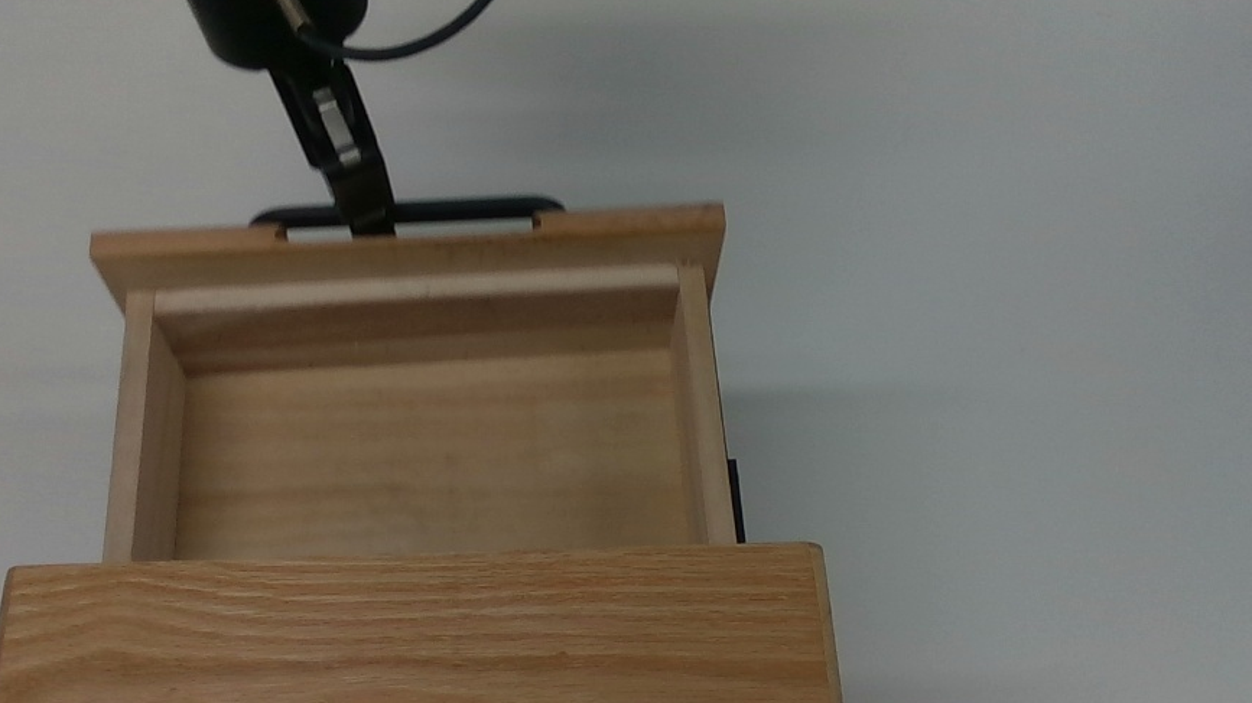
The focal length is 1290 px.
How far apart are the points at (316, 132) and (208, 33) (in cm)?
6.2
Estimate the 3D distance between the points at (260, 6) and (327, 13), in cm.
2.9
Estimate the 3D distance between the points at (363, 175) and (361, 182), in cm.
0.8
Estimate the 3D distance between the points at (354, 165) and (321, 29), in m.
0.059
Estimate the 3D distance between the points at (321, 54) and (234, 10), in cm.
4.0
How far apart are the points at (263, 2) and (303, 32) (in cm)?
2.2
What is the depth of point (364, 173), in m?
0.584
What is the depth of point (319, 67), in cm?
56.0
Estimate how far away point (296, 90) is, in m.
0.567
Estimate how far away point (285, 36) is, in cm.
54.5
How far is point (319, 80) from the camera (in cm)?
56.5
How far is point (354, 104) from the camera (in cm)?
60.1
